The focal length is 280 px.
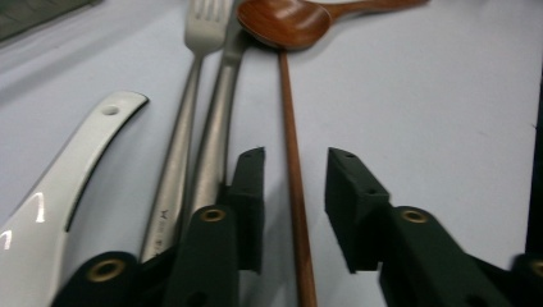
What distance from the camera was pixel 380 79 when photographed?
6.95 inches

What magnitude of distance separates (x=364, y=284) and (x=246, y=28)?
0.136m

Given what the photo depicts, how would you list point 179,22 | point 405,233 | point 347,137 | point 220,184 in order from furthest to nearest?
point 179,22
point 347,137
point 220,184
point 405,233

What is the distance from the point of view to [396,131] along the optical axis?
0.157 m

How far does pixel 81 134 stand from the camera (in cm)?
10.9

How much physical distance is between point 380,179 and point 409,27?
14.4 centimetres

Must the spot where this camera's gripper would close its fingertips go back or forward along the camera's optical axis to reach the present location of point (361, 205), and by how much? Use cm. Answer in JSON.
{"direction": "back", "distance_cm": 4.1}

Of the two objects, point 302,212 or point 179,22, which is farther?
point 179,22

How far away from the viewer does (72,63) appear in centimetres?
13.9

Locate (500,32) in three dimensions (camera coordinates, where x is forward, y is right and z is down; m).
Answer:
(0.235, 0.195, -0.103)

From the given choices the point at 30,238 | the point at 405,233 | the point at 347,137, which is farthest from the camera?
the point at 347,137

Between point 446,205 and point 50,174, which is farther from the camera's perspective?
point 446,205

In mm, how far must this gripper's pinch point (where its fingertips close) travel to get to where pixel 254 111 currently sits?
47

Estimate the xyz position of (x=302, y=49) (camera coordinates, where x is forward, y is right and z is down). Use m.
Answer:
(0.177, 0.020, -0.067)

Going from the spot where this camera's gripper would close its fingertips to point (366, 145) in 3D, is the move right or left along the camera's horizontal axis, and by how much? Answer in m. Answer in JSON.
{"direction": "right", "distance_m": 0.041}

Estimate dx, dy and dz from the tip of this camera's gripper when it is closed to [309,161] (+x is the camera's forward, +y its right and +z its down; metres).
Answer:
(0.022, 0.009, -0.003)

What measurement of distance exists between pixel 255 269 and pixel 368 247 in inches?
1.25

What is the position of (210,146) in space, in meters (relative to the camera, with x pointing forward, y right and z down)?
(0.125, -0.027, -0.003)

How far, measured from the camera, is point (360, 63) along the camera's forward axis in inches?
7.12

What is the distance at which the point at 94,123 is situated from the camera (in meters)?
0.113

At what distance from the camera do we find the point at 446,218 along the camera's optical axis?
0.134m

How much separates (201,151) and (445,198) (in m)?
0.122

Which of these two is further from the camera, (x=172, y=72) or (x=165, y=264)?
(x=172, y=72)

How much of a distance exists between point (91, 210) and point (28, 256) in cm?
2.4

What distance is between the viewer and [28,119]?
0.120 metres

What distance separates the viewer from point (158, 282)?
0.061 meters

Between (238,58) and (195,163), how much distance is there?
0.070 m
